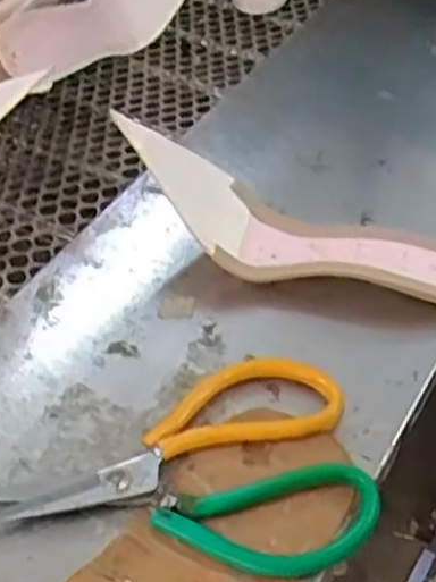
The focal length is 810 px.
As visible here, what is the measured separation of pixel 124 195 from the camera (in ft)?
1.79

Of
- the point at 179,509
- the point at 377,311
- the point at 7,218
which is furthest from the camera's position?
the point at 7,218

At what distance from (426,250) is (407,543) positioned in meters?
0.75

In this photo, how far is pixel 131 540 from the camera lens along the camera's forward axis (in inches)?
14.49

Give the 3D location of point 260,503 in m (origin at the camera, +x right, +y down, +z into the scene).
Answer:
(0.020, 0.102, 0.379)

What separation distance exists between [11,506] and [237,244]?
0.20 meters

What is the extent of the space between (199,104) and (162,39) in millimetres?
117

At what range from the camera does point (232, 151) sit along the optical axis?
22.79 inches

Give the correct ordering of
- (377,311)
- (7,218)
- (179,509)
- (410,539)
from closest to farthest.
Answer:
(179,509)
(377,311)
(7,218)
(410,539)

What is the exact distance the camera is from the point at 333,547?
355 mm

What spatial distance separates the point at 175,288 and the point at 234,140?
0.15m

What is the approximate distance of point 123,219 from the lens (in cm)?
52.6

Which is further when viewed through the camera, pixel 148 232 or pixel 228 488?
pixel 148 232

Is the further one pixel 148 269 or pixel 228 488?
pixel 148 269

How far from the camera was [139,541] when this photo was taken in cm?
36.7

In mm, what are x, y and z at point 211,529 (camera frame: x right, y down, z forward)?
(-3, 111, 367)

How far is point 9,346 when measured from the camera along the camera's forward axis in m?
0.45

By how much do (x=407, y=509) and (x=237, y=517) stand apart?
0.84 m

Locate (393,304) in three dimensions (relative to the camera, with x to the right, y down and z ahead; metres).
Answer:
(0.103, 0.008, 0.469)

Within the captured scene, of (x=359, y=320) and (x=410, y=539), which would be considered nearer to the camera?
(x=359, y=320)

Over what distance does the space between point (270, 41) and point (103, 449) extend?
1.440 ft

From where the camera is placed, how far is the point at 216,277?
483 mm

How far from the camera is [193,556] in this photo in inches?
14.27
